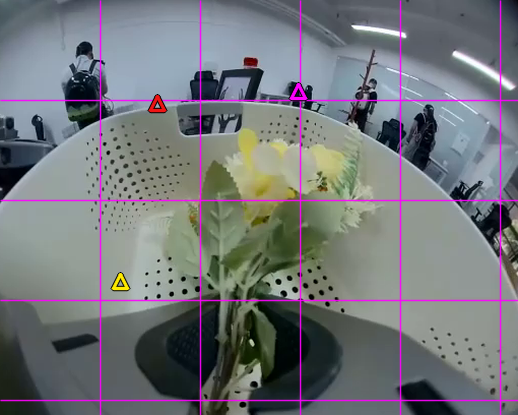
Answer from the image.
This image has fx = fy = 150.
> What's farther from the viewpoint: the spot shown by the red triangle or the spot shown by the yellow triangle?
The spot shown by the red triangle.
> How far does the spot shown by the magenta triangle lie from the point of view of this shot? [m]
3.68 m.
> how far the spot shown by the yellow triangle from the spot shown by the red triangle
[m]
3.49 m.
